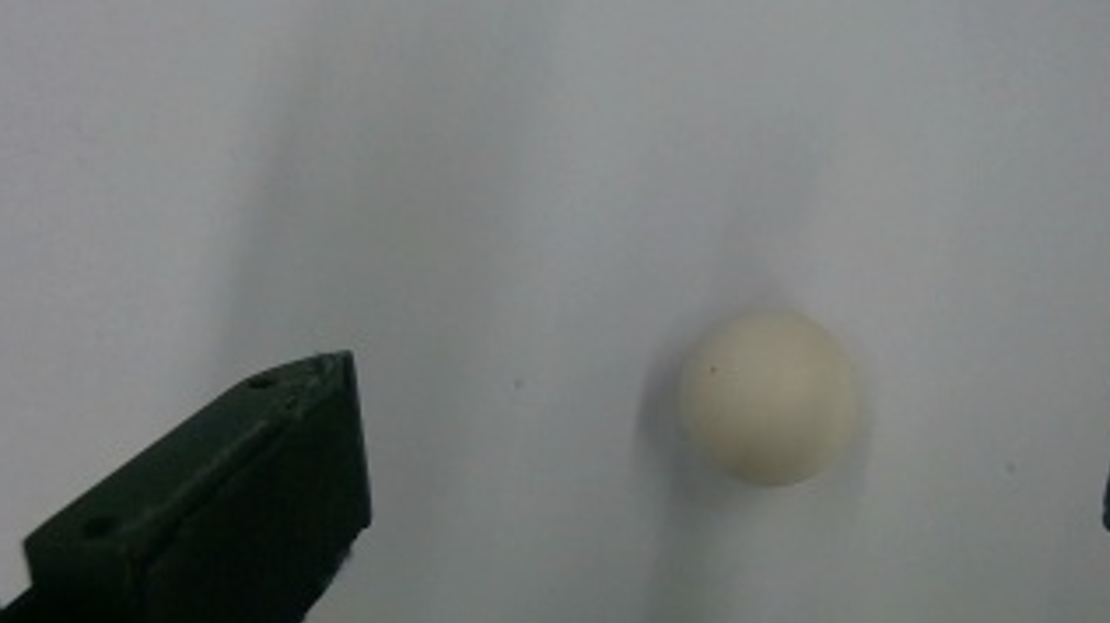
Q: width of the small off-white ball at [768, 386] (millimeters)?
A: I'd estimate 38 mm.
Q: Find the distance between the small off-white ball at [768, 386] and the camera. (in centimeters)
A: Estimated at 15.7 cm.
